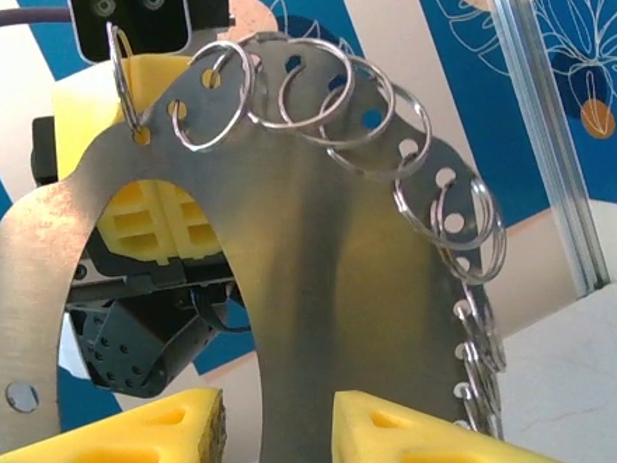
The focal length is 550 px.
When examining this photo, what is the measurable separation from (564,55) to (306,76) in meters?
0.814

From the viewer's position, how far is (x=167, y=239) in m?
0.150

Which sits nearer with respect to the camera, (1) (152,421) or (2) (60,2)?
(1) (152,421)

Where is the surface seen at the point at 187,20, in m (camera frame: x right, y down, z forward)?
(-0.045, -0.078, 0.199)

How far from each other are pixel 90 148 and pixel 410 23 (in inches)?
30.64

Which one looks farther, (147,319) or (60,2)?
(60,2)

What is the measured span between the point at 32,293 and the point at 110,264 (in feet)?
0.143

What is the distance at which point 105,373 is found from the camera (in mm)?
303

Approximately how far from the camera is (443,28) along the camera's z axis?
82.5cm

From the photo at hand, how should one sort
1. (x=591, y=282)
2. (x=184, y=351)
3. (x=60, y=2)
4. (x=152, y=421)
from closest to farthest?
(x=152, y=421), (x=184, y=351), (x=60, y=2), (x=591, y=282)

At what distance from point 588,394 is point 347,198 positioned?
0.694 m

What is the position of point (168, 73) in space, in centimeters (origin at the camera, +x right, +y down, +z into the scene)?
(-3.2, -3.6, 12.3)

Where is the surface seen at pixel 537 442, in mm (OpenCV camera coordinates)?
(259, 239, 645)

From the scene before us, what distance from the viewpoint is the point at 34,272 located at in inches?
4.47

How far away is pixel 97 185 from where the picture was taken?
116 mm

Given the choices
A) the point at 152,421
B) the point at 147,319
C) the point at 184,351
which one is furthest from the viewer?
the point at 184,351

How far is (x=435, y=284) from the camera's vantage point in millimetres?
108

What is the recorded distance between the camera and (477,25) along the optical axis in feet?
2.742

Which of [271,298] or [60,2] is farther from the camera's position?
[60,2]

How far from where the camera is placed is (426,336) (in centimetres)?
10.8

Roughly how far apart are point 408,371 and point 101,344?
23.1 centimetres

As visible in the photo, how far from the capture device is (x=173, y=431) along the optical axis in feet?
0.244

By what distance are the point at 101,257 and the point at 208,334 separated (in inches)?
6.87
